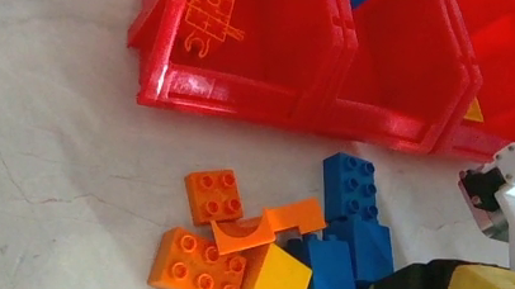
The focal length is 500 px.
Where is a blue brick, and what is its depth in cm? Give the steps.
Pixel: (349, 190)
Endpoints: (349, 154), (351, 215)
Apparent span = sqrt((351 - 349)^2 + (215 - 154)^2) = 61 px
True span: about 4.4 cm
Distance from the camera = focal length * true span / apparent span = 500 * 4.4 / 61 = 36.1 cm
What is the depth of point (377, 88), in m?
0.432
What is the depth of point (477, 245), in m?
0.416
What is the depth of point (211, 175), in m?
0.314
